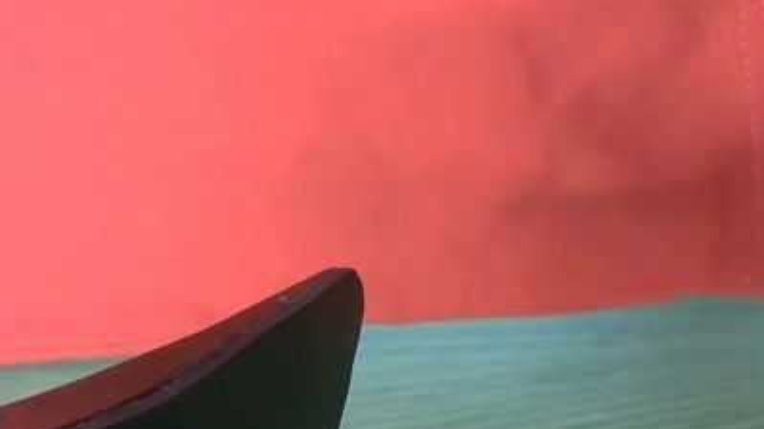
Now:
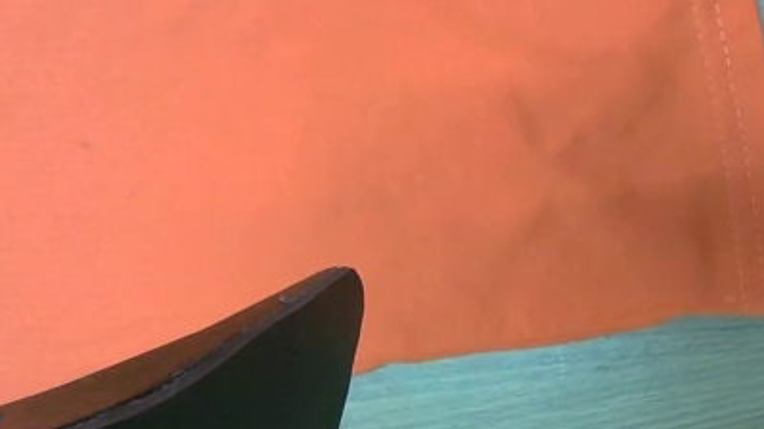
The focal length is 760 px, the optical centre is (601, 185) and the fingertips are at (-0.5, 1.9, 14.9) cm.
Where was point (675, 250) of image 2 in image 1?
[690, 222]
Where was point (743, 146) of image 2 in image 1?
out of view
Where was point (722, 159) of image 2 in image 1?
[751, 126]
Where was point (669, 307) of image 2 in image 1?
[679, 284]
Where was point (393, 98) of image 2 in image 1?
[383, 33]
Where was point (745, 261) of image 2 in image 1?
out of view
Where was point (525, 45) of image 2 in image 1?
out of view
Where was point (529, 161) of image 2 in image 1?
[534, 114]
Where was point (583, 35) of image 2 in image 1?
out of view
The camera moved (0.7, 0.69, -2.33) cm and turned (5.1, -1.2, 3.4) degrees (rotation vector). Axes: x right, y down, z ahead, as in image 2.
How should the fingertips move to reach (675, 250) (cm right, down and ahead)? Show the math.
Match in image 1: (690, 222)
Lens distortion: small
With the camera's turn undone = (690, 222) rotated by (-5.1, 1.2, -3.4) degrees = (711, 285)
Parallax in x = 711 - 675 = 36 px
Pixels from centre = 711 - 601 = 110 px
Depth = (focal length × move right - pixels from centre × move ahead) / parallax = (760 × 0.7 - 110 × (-2.33)) / 36 = (532 - (-256.3)) / 36 = 788.3 / 36 = 21.9 cm
Right of the camera = (x - centre x) × depth / focal length = (675 - 601) × 21.9 / 760 = 2.1 cm
Down from the camera = (y - centre y) × depth / focal length = (250 - 185) × 21.9 / 760 = 1.9 cm
Offset = (right, down, depth) - fingertips = (2.1, 1.9, 21.9) - (-0.5, 1.9, 14.9) = (2.6, 0.0, 7.0) cm
Between the fingers? no
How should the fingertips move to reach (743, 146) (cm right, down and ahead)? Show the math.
Match in image 1: out of view, so can't triangulate
Estimated depth ≈ 21.7 cm
Right of the camera = (x - centre x) × depth / focal length = (743 - 601) × 21.7 / 760 = 4.1 cm
Down from the camera = (y - centre y) × depth / focal length = (146 - 185) × 21.7 / 760 = -1.1 cm
Offset = (right, down, depth) - fingertips = (4.1, -1.1, 21.7) - (-0.5, 1.9, 14.9) = (4.6, -3.0, 6.8) cm
Between the fingers? no
